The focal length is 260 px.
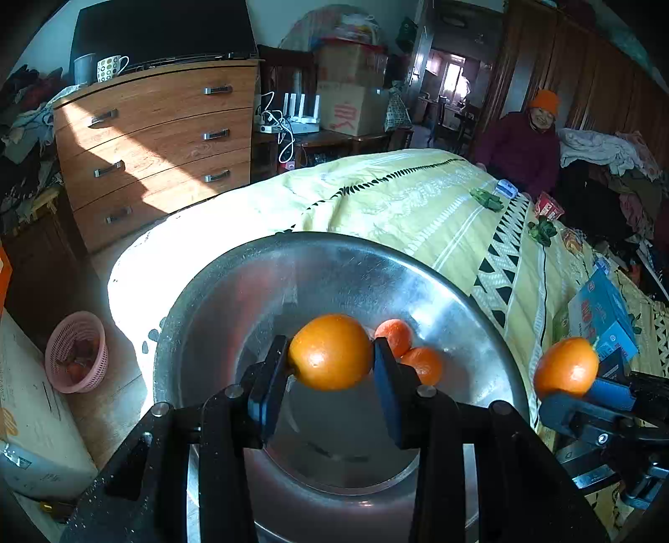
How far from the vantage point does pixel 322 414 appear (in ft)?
0.623

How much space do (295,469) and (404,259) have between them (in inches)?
8.77

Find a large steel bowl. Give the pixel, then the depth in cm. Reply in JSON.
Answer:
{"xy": [251, 293], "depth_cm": 20.0}

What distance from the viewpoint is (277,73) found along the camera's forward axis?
1.079 m

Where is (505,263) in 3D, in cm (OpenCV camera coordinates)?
(35.6, -3.0, 44.7)

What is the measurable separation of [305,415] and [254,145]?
1.185 m

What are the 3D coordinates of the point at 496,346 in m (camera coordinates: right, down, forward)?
(0.157, 0.067, 0.206)

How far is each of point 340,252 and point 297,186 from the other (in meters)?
0.279

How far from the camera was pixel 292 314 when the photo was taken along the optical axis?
0.238 meters

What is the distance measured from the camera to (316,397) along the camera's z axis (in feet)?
0.647

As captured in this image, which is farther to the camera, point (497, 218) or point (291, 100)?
point (291, 100)

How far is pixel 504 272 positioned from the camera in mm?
428

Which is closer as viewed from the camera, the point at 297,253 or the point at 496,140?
the point at 297,253

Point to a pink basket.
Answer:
[75, 351]

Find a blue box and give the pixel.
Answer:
[602,309]

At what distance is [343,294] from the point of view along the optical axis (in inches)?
10.33

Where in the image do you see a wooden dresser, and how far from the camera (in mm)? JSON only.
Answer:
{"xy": [155, 138], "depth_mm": 607}

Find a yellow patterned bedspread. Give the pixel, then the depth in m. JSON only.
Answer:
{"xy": [418, 201], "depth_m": 0.545}

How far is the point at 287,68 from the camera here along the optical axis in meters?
1.104

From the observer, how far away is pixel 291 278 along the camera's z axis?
0.233 m

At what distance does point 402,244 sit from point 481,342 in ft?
0.748

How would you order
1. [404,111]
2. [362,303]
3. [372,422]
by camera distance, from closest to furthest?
[372,422]
[362,303]
[404,111]
